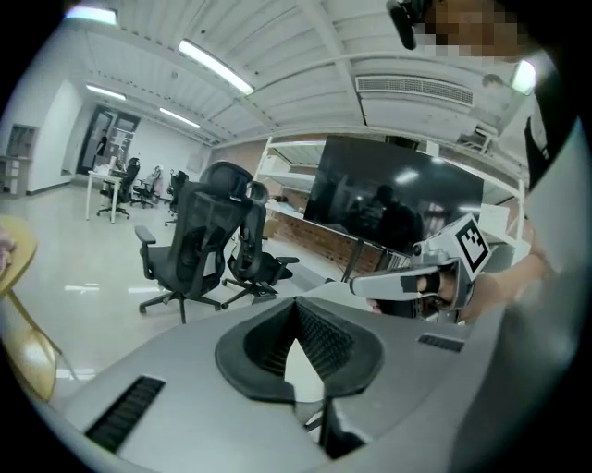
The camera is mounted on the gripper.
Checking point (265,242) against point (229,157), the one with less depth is point (265,242).
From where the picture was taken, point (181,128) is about 3.10 metres away.
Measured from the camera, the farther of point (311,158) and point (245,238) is point (311,158).
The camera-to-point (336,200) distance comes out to 0.92 metres.
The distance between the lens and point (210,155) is 4.34 metres.
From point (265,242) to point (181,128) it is 4.96 metres.
